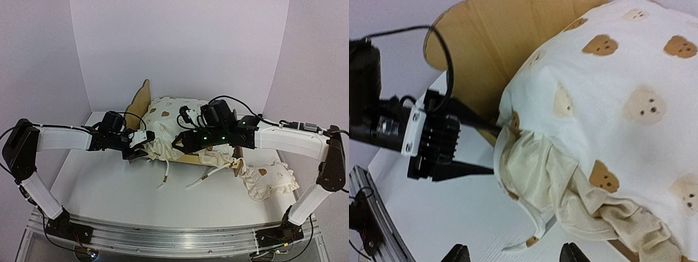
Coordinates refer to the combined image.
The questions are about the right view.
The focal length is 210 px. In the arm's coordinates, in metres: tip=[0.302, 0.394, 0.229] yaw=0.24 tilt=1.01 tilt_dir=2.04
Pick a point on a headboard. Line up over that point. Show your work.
Headboard: pixel (490, 36)
Where the gripper would land: (567, 251)
Offset right in the image ≈ -0.041 m
Offset up in the image ≈ 0.249 m
Image right, in the arm's axes = (cos(yaw), sin(yaw)) = (cos(0.24), sin(0.24)) = (0.971, 0.238)
Image up, in the arm's axes = (-sin(yaw), cos(yaw)) = (-0.238, 0.971)
Move = offset right × image right + offset up × image up = -0.041 × (0.971, 0.238) + 0.249 × (-0.238, 0.971) = (-0.099, 0.232) m
Goal = tip + move = (0.302, 0.394) + (-0.099, 0.232) = (0.203, 0.626) m
Length of the move = √((-0.099)² + 0.232²) = 0.252 m
Lined up before moving (within 0.02 m)? 0.252 ≥ 0.02, so no
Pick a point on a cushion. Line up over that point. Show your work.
Cushion: pixel (631, 92)
Where the gripper would land: (567, 251)
Offset right in the image ≈ 0.090 m
Offset up in the image ≈ 0.113 m
Image right, in the arm's axes = (cos(yaw), sin(yaw)) = (cos(0.24), sin(0.24)) = (0.971, 0.238)
Image up, in the arm's axes = (-sin(yaw), cos(yaw)) = (-0.238, 0.971)
Move = offset right × image right + offset up × image up = 0.090 × (0.971, 0.238) + 0.113 × (-0.238, 0.971) = (0.060, 0.131) m
Goal = tip + move = (0.302, 0.394) + (0.060, 0.131) = (0.362, 0.525) m
Length of the move = √(0.060² + 0.131²) = 0.144 m
Lined up before moving (within 0.02 m)? 0.144 ≥ 0.02, so no
